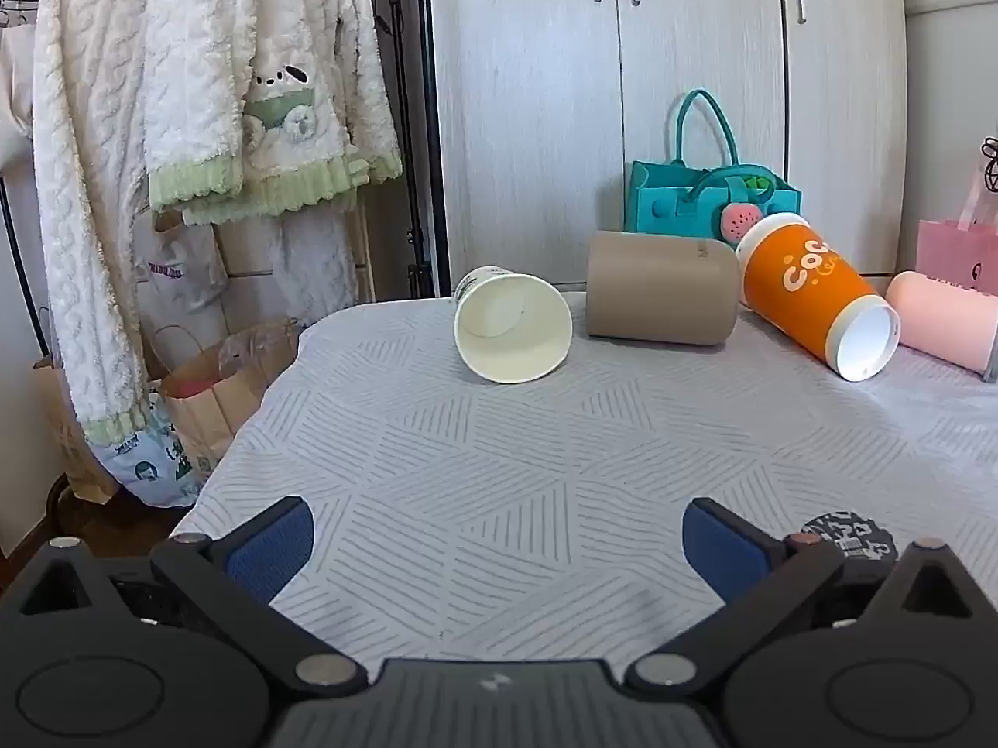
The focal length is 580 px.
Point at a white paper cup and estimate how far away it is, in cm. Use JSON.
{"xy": [512, 324], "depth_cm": 35.7}
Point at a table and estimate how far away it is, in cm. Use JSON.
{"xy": [524, 478], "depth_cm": 27.3}
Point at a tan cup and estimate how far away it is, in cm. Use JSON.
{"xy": [663, 289], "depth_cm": 37.0}
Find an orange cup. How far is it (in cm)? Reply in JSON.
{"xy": [818, 296], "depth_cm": 34.5}
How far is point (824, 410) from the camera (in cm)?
30.6
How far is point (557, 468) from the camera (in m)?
0.278
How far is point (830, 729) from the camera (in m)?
0.044
